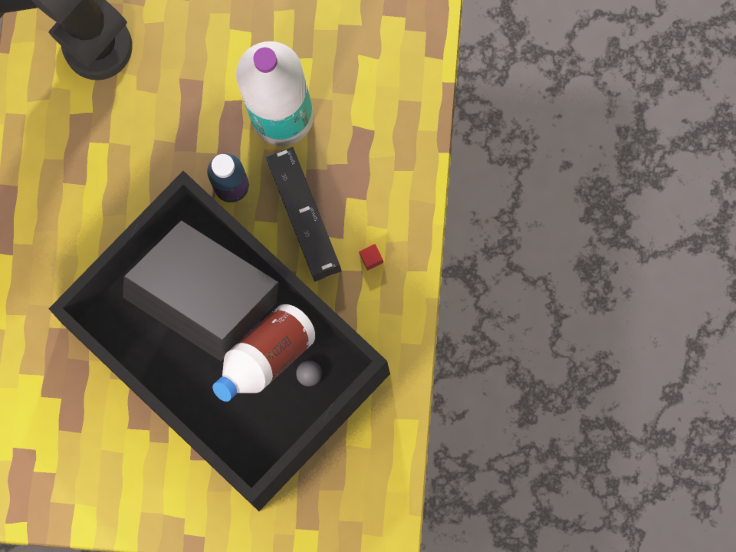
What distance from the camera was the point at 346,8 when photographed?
4041mm

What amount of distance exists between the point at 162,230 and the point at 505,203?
3.092 feet

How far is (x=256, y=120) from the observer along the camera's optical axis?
3.899m

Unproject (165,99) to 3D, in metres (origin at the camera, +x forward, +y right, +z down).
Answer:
(4.029, -0.284, -0.247)

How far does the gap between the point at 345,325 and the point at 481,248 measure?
95.0 cm

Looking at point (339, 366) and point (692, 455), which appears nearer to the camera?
point (339, 366)

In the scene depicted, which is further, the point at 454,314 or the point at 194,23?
the point at 454,314

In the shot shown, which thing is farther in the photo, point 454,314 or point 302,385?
point 454,314

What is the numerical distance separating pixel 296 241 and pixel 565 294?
86.7cm

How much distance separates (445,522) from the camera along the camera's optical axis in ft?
15.343

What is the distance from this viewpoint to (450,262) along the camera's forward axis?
475.4 centimetres

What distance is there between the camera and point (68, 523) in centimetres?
392.6

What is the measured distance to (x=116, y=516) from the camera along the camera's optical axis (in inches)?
154.53

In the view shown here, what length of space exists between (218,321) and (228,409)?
203 mm

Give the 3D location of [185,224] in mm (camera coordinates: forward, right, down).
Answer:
(3873, -245, -70)

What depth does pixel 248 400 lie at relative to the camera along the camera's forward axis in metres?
3.943

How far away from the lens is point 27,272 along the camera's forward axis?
13.098 ft
